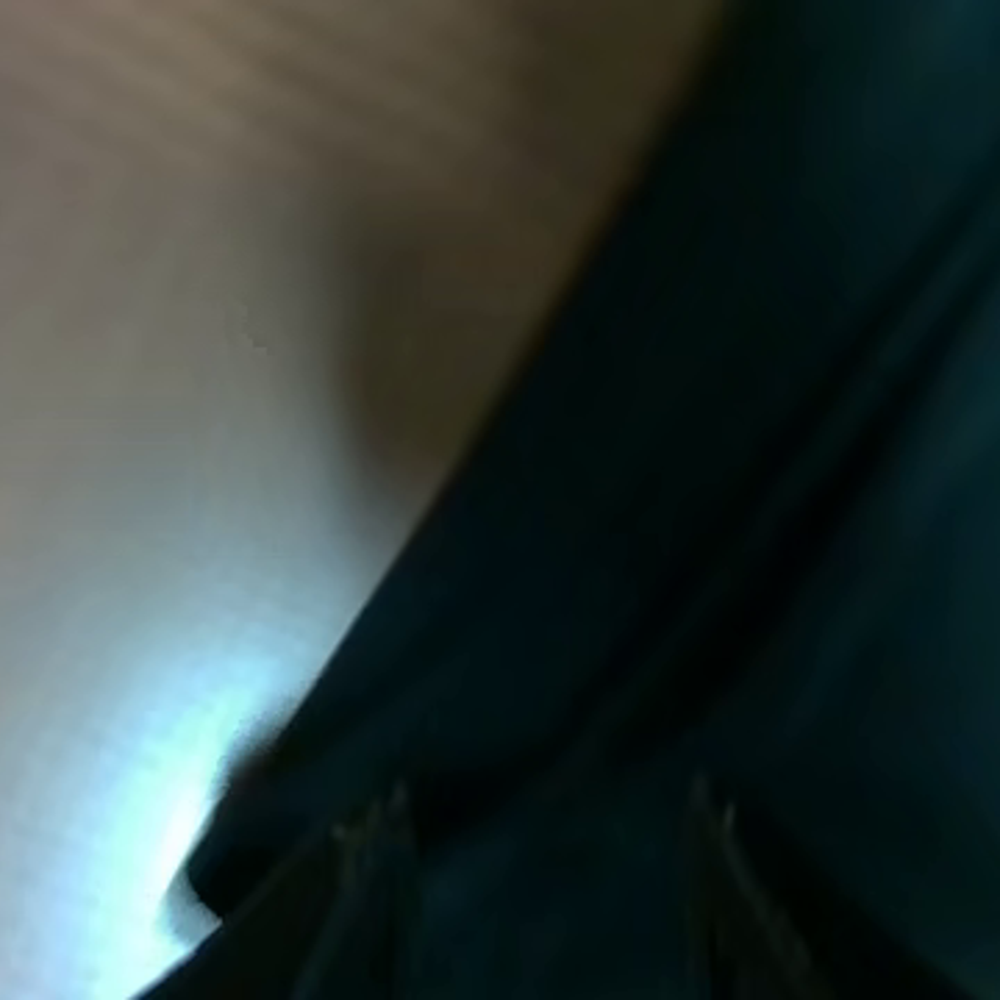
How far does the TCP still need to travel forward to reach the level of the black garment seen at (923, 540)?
approximately 10.0 centimeters

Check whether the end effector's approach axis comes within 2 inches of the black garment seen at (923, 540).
no

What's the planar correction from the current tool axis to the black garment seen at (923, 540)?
8.1 centimeters to the right and 2.1 centimeters down

